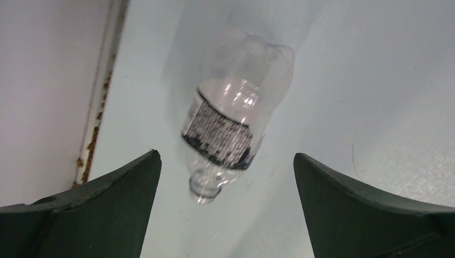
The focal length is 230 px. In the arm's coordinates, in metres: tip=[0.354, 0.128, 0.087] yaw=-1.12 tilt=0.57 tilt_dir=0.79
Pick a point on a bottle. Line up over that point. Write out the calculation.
Bottle: at (243, 86)
Where the gripper would land: (231, 145)
Gap right in the picture ≈ 0.008 m
Gap up in the picture ≈ 0.041 m
Picture right, in the arm's axes = (cos(yaw), sin(yaw)) = (cos(-1.12), sin(-1.12)) = (0.436, -0.900)
Picture up, in the arm's axes = (-sin(yaw), cos(yaw)) = (0.900, 0.436)
Move = gap right · picture right + gap up · picture up = 0.008 · (0.436, -0.900) + 0.041 · (0.900, 0.436) = (0.040, 0.011) m
Goal = tip + move = (0.354, 0.128) + (0.040, 0.011) = (0.394, 0.139) m
Distance to move = √(0.040² + 0.011²) = 0.041 m
Lined up before the move (within 0.02 m)? 0.041 ≥ 0.02, so no
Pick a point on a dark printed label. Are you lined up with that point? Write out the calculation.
Dark printed label: at (215, 134)
Where the gripper would land: (231, 145)
Gap right in the picture ≈ -0.011 m
Gap up in the picture ≈ 0.007 m
Picture right, in the arm's axes = (cos(yaw), sin(yaw)) = (cos(-1.12), sin(-1.12)) = (0.436, -0.900)
Picture up, in the arm's axes = (-sin(yaw), cos(yaw)) = (0.900, 0.436)
Move = gap right · picture right + gap up · picture up = -0.011 · (0.436, -0.900) + 0.007 · (0.900, 0.436) = (0.002, 0.013) m
Goal = tip + move = (0.354, 0.128) + (0.002, 0.013) = (0.356, 0.141) m
Distance to move = √(0.002² + 0.013²) = 0.013 m
Lined up (within 0.02 m)? 0.013 < 0.02, so yes
